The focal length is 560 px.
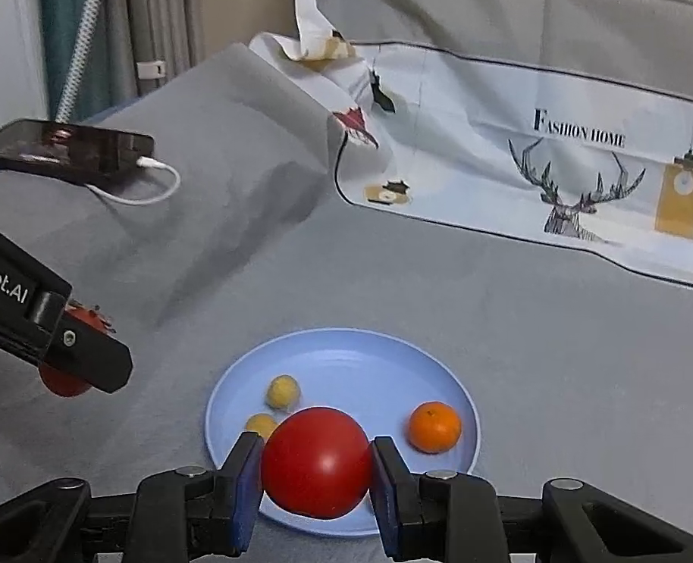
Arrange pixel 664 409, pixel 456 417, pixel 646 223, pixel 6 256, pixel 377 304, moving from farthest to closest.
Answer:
1. pixel 646 223
2. pixel 377 304
3. pixel 664 409
4. pixel 456 417
5. pixel 6 256

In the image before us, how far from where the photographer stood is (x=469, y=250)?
24.99 inches

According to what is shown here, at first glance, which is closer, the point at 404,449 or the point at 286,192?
the point at 404,449

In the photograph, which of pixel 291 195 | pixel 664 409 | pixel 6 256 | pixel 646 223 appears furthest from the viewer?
pixel 646 223

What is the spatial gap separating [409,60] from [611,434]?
537 millimetres

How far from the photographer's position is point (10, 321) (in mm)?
122

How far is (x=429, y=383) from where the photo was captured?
43.9 centimetres

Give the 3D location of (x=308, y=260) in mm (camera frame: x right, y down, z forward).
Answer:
(-40, -23, 602)

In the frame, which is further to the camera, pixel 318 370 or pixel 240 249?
pixel 240 249

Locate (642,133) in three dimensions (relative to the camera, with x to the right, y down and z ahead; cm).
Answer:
(38.0, -19.3, 64.2)

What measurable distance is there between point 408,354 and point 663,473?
0.233 m

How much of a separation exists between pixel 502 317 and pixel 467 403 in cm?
15.3

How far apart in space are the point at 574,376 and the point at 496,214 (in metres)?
0.288

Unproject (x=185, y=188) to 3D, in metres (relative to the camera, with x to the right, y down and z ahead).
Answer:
(-0.138, -0.081, 0.472)

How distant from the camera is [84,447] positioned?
14.32 inches

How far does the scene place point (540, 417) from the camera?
431 millimetres

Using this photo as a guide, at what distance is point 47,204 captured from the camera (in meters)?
0.381

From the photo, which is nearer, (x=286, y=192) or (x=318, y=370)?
(x=318, y=370)

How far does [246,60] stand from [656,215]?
1.792 ft

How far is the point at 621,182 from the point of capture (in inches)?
26.74

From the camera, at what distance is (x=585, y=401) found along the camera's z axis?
445 millimetres

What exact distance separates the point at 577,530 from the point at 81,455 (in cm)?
37.2

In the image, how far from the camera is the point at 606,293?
22.39 inches
